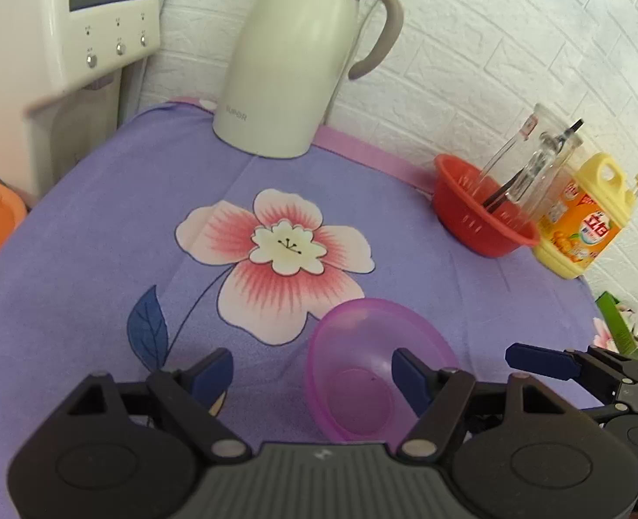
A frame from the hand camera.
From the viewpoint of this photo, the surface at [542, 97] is 15.0 in away.
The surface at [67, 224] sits 7.5 in from the camera.
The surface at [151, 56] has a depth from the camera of 14.8 in.
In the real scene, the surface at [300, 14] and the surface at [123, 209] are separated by 9.6 in, point to point.
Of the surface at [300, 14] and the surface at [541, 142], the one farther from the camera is the surface at [541, 142].
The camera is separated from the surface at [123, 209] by 8.8 in.
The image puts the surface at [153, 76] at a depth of 15.8 in.
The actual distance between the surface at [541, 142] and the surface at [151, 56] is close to 21.7 in.
